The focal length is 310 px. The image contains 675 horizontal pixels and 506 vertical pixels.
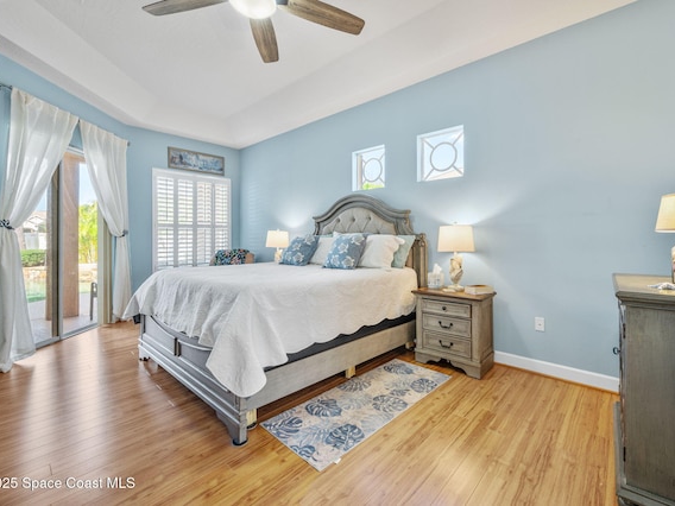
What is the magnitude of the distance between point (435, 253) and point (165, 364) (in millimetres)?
2707

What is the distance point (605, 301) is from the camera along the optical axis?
7.42ft

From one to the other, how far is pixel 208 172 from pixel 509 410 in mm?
5737

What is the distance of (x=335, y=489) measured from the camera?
1419 millimetres

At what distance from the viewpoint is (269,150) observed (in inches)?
216

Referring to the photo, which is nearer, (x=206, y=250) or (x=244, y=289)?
(x=244, y=289)

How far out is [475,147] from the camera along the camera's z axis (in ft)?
9.62

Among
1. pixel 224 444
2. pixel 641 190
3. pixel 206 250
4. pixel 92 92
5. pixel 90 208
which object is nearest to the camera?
pixel 224 444

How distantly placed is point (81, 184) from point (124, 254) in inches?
41.0

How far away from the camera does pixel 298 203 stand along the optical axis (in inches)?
194

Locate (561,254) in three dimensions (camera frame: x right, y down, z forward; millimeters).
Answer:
(1876, 15, 2461)

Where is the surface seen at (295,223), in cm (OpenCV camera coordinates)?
(-66, -47, 500)

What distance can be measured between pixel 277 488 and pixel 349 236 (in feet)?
7.60

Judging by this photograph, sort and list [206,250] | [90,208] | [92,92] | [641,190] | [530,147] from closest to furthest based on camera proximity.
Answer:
[641,190] < [530,147] < [92,92] < [90,208] < [206,250]

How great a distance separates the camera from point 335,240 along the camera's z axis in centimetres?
346

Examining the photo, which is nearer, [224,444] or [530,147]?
[224,444]

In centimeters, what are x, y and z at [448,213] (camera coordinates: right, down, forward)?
(117, -42, 315)

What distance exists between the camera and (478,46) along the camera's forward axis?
2.69 meters

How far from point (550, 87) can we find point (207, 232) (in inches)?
213

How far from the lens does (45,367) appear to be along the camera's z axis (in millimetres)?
2931

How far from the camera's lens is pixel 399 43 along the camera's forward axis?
2975 millimetres

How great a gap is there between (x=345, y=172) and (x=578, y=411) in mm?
3452

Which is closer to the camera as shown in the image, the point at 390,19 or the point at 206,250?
the point at 390,19
